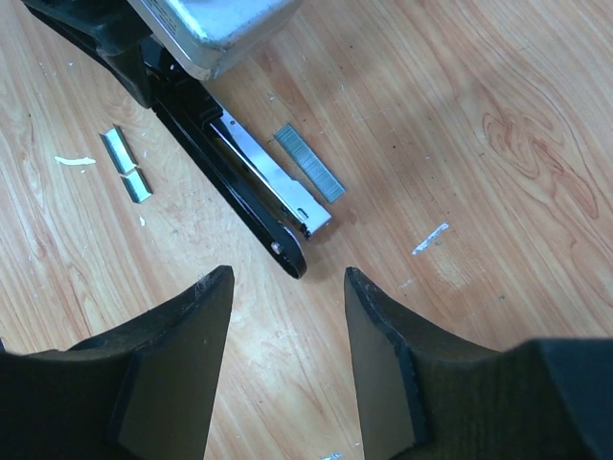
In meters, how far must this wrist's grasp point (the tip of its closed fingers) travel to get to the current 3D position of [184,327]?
0.064

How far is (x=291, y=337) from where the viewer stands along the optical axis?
229mm

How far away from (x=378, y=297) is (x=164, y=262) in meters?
0.180

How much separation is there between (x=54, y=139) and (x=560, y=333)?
1.159ft

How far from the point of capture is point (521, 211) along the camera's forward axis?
0.210m

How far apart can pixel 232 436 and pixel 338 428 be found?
0.067 meters

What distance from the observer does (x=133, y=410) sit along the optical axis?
63mm

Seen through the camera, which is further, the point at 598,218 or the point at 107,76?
the point at 107,76

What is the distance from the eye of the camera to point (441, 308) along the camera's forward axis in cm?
21.4

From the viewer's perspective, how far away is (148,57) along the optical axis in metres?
0.230

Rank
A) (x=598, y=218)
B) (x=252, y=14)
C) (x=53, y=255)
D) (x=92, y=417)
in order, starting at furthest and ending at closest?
1. (x=53, y=255)
2. (x=598, y=218)
3. (x=252, y=14)
4. (x=92, y=417)

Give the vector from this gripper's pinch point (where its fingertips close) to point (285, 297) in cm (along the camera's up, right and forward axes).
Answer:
(-2.4, -0.5, 8.2)

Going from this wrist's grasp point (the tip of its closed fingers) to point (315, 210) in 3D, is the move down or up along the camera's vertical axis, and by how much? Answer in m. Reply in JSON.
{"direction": "up", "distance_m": 0.029}

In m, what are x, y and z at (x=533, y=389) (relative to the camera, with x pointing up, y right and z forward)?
(-0.015, 0.022, 0.035)

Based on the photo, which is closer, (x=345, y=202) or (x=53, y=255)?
(x=345, y=202)

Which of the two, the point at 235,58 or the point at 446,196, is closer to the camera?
the point at 235,58

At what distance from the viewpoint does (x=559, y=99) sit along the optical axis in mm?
211

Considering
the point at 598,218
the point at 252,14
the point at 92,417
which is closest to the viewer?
the point at 92,417

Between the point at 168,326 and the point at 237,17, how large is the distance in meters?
0.079

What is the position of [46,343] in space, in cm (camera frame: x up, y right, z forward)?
(-8.2, -18.1, 25.9)

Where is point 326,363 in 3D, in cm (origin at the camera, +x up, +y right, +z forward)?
(-8.2, 1.3, 22.4)

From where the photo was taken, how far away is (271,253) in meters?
0.218

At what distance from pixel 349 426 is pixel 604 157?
0.211 m

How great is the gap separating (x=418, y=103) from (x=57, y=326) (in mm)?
284

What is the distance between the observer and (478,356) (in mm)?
64

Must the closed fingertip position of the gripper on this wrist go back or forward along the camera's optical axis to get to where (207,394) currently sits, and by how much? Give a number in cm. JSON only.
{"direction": "back", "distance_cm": 3.7}

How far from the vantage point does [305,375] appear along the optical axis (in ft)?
0.740
